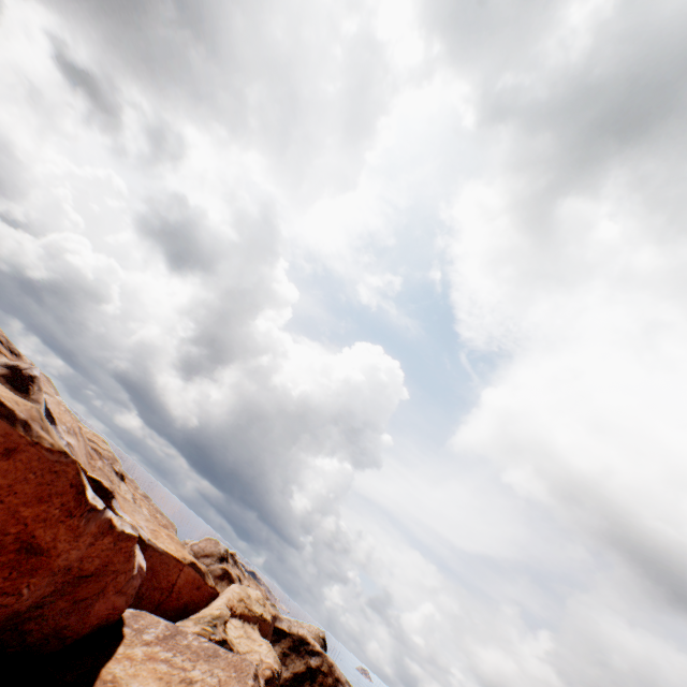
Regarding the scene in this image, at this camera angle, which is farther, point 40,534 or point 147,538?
point 147,538

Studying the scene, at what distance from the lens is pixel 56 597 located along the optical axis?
16.2 m

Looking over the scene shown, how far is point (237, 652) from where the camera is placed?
29.5m

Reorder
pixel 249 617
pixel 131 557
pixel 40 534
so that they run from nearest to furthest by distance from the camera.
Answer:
pixel 40 534 → pixel 131 557 → pixel 249 617

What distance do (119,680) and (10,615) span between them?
678cm

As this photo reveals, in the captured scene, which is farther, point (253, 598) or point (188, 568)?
point (253, 598)

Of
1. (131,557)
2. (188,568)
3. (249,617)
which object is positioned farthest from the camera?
(249,617)

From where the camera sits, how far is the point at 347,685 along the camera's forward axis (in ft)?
128

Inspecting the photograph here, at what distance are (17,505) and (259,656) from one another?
99.1 feet

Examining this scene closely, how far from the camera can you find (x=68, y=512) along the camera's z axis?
12906mm

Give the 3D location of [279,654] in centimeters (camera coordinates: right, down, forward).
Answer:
(-753, 3664, 4050)

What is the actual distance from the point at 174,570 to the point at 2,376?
22.0 m

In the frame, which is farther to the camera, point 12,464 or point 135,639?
point 135,639

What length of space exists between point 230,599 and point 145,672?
61.1ft

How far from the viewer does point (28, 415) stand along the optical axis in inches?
433

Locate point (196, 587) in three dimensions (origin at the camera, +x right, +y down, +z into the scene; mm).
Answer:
(-14263, 23772, 33438)

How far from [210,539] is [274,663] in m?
26.2

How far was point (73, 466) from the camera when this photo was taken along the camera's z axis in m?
12.2

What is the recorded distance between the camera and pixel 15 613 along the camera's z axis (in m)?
14.3

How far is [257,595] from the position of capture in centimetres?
3969

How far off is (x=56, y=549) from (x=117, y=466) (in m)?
34.8

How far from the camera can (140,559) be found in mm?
21875

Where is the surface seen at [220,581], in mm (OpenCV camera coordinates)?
(-16582, 32079, 46344)
